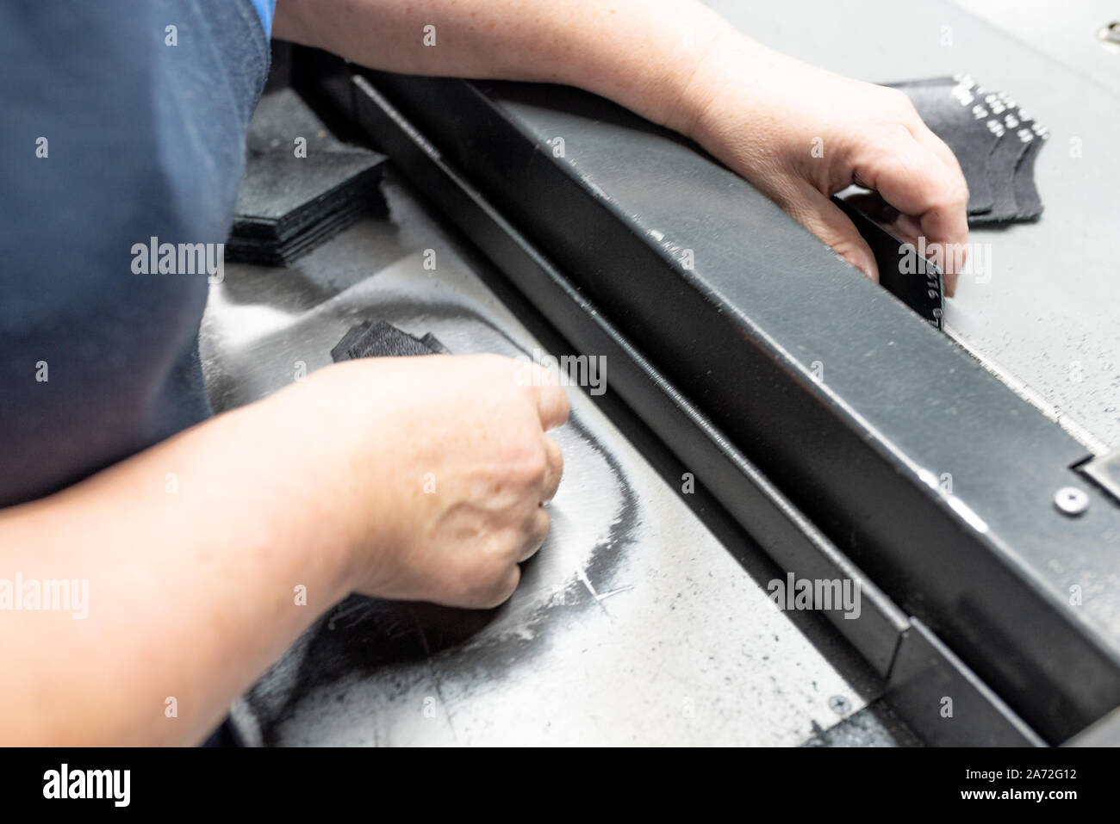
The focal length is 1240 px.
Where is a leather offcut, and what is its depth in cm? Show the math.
Position in the image: (985, 145)
Opposite edges: (939, 77), (1034, 219)
Size in pixels = √((1034 - 939)² + (219 - 77)²) = 171 px
True size ≈ 10.2 cm
Depth = focal length · true size / size in pixels = 1240 · 10.2 / 171 = 74.0 cm
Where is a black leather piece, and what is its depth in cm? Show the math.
Position in the image: (298, 185)
Opposite edges: (267, 263), (320, 122)
Size in pixels = √((320 - 267)² + (263 - 122)²) = 151 px
True size ≈ 8.8 cm
Depth = focal length · true size / size in pixels = 1240 · 8.8 / 151 = 72.3 cm
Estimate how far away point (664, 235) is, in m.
0.61
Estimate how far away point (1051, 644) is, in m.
0.49
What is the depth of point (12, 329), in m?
0.45
